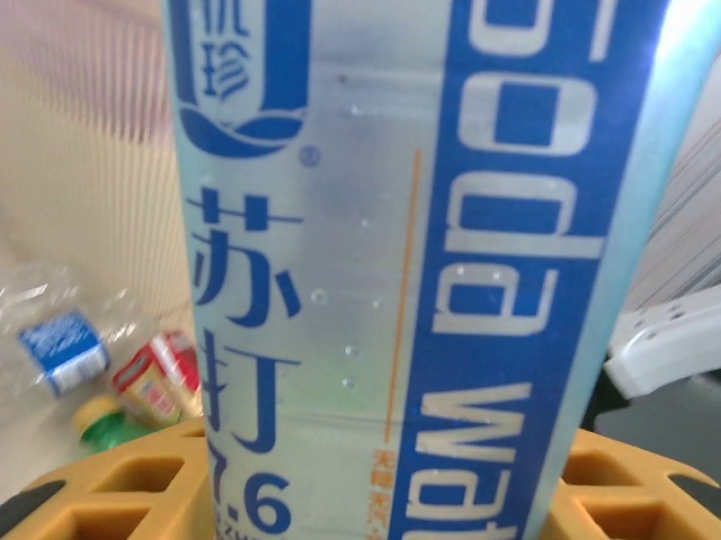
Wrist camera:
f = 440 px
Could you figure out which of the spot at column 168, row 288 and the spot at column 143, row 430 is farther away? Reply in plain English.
I'd go with the spot at column 168, row 288.
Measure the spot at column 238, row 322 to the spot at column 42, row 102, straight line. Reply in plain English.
About 33 cm.
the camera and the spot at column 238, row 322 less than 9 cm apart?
Yes
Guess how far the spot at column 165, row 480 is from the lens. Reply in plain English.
Around 7 cm.
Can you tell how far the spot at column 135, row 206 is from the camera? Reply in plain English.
It's roughly 33 cm from the lens.
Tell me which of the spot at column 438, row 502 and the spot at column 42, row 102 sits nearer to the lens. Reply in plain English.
The spot at column 438, row 502 is closest.
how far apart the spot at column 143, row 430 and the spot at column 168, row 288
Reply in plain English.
Somewhere around 14 cm.
